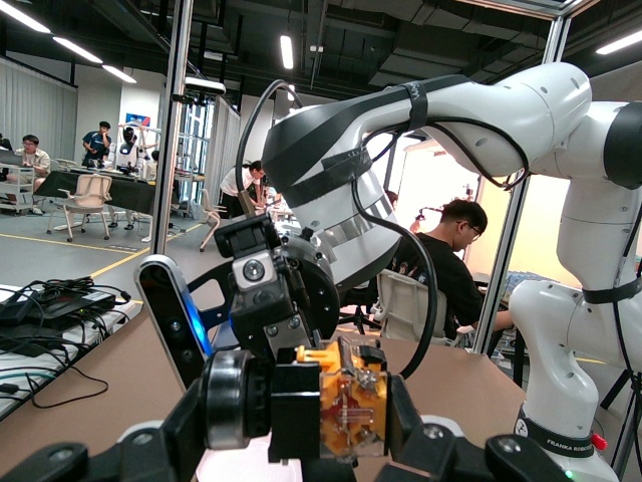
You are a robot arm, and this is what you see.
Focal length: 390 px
[request] How far from the camera would you say the point at (285, 283) is?
[reply] 0.225 meters.
[request] How far from the camera would you say the point at (298, 401) is?
[reply] 0.130 meters.
[request] How far from the camera would you say the point at (541, 160) is?
[reply] 0.544 meters.
[request] How far from the camera would you say the switch located at (351, 403) is?
[reply] 0.132 meters.
